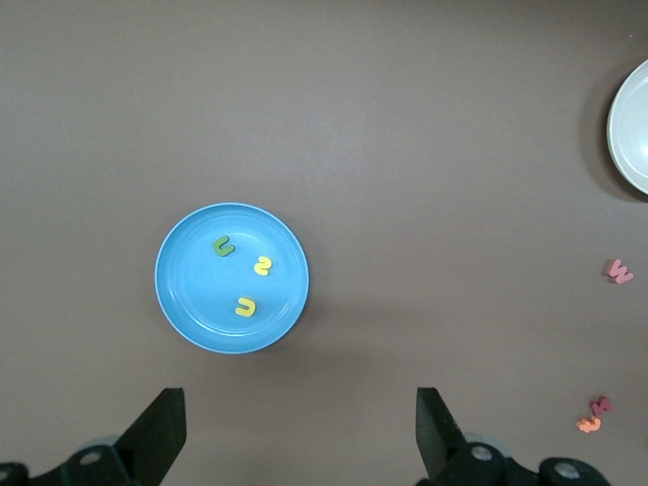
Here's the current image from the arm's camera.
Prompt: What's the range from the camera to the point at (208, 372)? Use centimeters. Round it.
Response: About 54 centimeters.

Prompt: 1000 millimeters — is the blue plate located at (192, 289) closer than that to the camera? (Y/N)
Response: Y.

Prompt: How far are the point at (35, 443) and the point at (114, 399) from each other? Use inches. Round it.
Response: About 5 inches.

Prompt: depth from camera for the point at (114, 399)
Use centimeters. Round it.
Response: About 54 centimeters.

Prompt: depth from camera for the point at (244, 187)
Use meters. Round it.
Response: About 0.52 meters.

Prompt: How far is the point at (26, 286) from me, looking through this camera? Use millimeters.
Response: About 521 millimeters.

